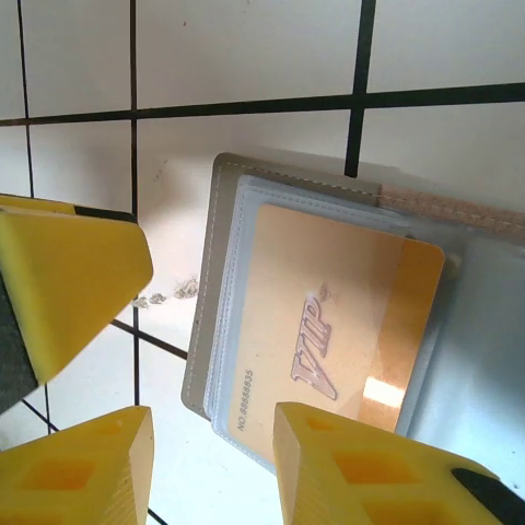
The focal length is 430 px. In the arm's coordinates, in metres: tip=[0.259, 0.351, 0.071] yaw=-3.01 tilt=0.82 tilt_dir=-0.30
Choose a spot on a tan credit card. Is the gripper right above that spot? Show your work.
Tan credit card: pixel (339, 300)
Spot straight below the gripper: (325, 364)
Offset right in the picture ≈ 0.004 m
Offset up in the picture ≈ 0.020 m
Picture right, in the arm's axes = (cos(yaw), sin(yaw)) = (cos(-3.01), sin(-3.01)) = (-0.991, -0.131)
Picture up, in the arm's axes = (-sin(yaw), cos(yaw)) = (0.131, -0.991)
Move = offset right × picture right + offset up × picture up = 0.004 × (-0.991, -0.131) + 0.020 × (0.131, -0.991) = (-0.001, -0.020) m
New position = tip + move = (0.259, 0.351) + (-0.001, -0.020) = (0.258, 0.331) m
Distance to move = √((-0.001)² + (-0.020)²) = 0.02002 m
Lined up (within 0.02 m)? 0.02002 ≥ 0.02, so no
